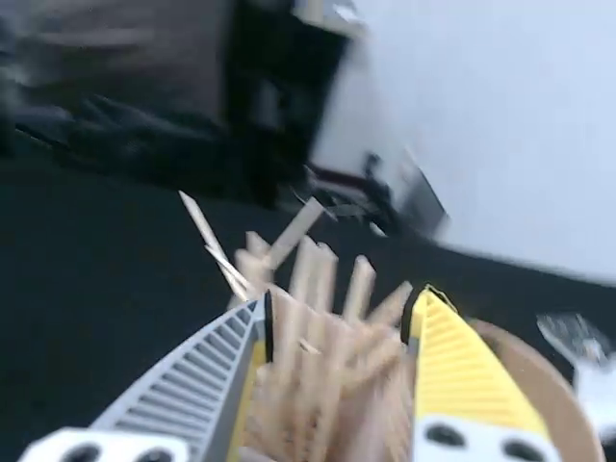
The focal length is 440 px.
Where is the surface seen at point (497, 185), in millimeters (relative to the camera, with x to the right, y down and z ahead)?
(527, -106, 1156)

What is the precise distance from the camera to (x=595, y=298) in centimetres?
56.8

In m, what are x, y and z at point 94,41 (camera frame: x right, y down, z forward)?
(-0.295, -0.268, 0.639)

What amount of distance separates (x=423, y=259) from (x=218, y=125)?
435 mm

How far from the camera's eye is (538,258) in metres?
0.993

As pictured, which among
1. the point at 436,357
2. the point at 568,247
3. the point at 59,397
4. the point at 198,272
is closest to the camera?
the point at 436,357

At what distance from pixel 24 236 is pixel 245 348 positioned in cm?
36.4

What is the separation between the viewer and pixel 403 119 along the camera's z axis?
1.677 meters

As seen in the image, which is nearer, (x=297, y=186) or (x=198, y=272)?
(x=198, y=272)

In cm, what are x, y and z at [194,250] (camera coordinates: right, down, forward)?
(-10.2, 2.5, 43.6)

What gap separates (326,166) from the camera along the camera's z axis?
76.71 inches

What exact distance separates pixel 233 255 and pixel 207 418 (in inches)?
14.47

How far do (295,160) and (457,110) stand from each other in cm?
75.7

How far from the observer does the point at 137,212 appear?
0.453 m

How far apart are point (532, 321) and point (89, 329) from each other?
460 mm

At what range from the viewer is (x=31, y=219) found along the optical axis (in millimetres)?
405

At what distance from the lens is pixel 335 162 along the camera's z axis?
1.923 metres

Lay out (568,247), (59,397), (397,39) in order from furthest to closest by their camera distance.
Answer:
(397,39), (568,247), (59,397)

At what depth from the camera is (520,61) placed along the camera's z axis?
1135mm

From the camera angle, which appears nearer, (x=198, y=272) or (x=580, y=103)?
(x=198, y=272)

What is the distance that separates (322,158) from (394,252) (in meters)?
1.436

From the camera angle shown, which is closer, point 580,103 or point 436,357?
point 436,357

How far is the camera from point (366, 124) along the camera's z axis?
1791 mm
